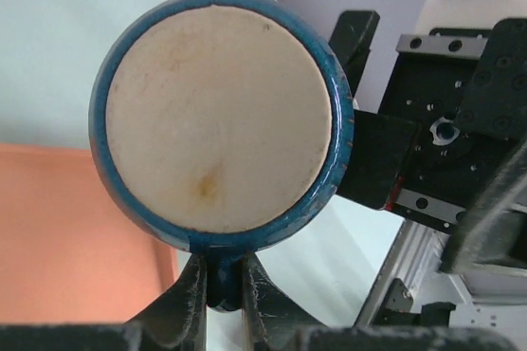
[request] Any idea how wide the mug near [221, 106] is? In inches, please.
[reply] Around 3.0 inches across.
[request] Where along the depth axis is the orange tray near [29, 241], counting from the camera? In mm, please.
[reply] About 357 millimeters from the camera.
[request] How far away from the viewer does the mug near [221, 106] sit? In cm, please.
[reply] 10.4 centimeters, roughly.
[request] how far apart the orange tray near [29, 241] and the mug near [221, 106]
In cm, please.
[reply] ~32.1 centimeters
